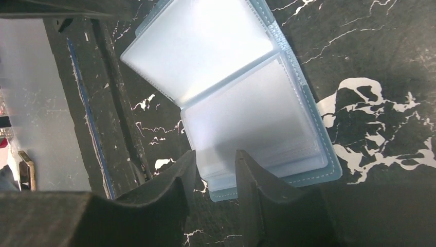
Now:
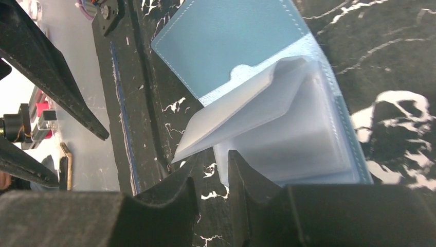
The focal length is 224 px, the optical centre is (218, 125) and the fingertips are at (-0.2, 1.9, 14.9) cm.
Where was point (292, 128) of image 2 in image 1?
[264, 118]
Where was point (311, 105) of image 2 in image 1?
[281, 95]
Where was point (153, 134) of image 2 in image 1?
[124, 134]
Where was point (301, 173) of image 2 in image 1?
[275, 160]
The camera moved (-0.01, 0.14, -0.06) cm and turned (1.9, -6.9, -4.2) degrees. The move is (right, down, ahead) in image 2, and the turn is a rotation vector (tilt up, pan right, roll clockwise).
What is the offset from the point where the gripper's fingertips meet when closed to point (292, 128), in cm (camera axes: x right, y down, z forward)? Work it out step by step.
Match in image 1: (264, 118)
Lens distortion: small
Without the rotation = (264, 118) rotated by (-1.9, 6.9, 4.2) degrees = (293, 130)
Parallax in y = 130 − 128 = 2 px, too small to triangulate
Depth ≈ 13.9 cm
Right of the camera = (x − centre x) × depth / focal length = (292 − 218) × 13.9 / 224 = 4.6 cm
Down from the camera = (y − centre y) × depth / focal length = (128 − 125) × 13.9 / 224 = 0.2 cm
From the fingertips = (right, down, depth) − fingertips = (4.6, 0.2, 13.9) − (-0.2, 1.9, 14.9) = (4.8, -1.7, -1.0) cm
Between the fingers? no
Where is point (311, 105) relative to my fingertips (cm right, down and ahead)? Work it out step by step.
Match in image 1: (281, 95)
Lens distortion: small
Without the rotation = (281, 95) rotated by (-1.9, 6.9, 4.2) degrees = (313, 107)
Parallax in x = 313 − 311 = 2 px, too small to triangulate
Depth ≈ 13.1 cm
Right of the camera = (x − centre x) × depth / focal length = (311 − 218) × 13.1 / 224 = 5.4 cm
Down from the camera = (y − centre y) × depth / focal length = (105 − 125) × 13.1 / 224 = -1.2 cm
From the fingertips = (right, down, depth) − fingertips = (5.4, -1.2, 13.1) − (-0.2, 1.9, 14.9) = (5.6, -3.1, -1.8) cm
Between the fingers? no
